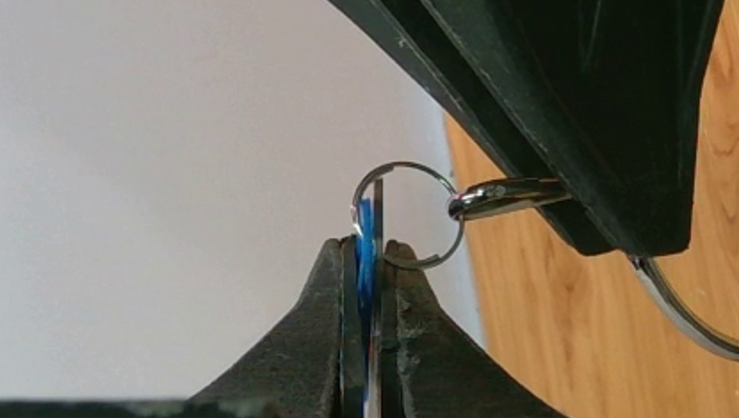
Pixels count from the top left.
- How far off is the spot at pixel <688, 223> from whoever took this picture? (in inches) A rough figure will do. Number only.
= 5
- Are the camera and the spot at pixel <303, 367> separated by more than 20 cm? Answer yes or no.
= no
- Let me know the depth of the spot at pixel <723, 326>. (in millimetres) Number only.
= 481
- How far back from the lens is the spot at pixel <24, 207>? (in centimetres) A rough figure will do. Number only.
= 65
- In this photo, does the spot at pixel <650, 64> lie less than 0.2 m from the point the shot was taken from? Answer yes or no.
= yes
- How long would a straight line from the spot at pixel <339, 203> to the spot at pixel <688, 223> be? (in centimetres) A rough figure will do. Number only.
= 62
